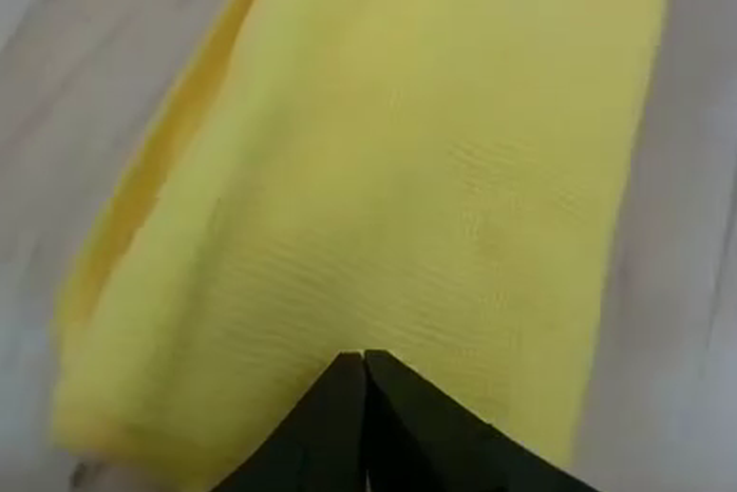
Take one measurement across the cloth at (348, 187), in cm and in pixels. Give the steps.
Physical size ≈ 10.4 cm
Endpoints: (144, 140), (609, 248)
Size in the image = √((609 - 144)² + (248 - 140)²) = 477 px
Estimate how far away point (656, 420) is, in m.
0.142
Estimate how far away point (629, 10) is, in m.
0.156
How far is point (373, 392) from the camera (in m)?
0.088
